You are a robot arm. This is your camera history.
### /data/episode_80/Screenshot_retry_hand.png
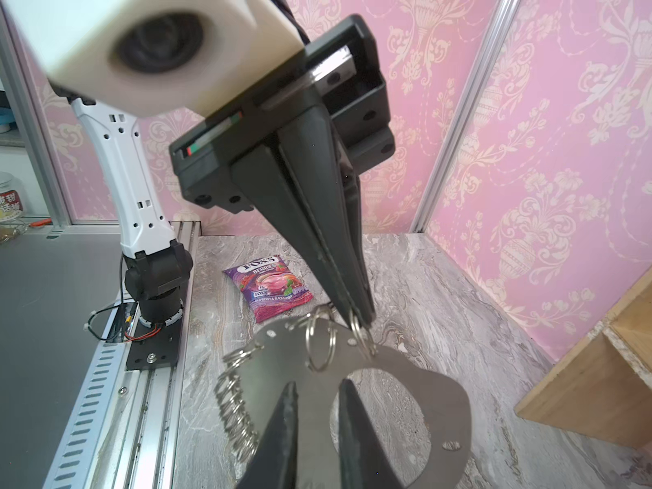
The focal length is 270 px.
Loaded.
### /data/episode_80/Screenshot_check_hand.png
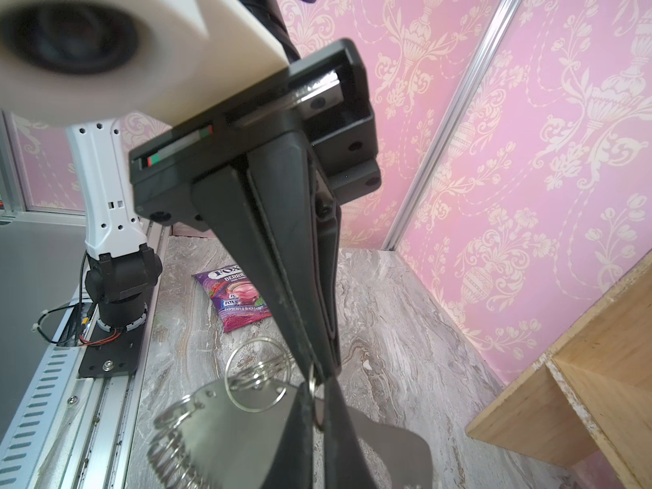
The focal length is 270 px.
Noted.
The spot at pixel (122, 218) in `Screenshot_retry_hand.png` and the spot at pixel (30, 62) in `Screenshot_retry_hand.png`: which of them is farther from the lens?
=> The spot at pixel (30, 62) in `Screenshot_retry_hand.png`
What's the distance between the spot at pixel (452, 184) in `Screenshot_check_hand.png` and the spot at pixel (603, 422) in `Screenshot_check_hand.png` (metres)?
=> Approx. 0.617 m
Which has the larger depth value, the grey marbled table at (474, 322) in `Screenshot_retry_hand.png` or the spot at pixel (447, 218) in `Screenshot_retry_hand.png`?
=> The spot at pixel (447, 218) in `Screenshot_retry_hand.png`
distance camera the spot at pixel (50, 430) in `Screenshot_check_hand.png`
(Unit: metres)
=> Approx. 0.328 m
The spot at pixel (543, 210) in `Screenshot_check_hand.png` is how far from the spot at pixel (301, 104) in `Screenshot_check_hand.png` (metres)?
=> Approx. 0.708 m
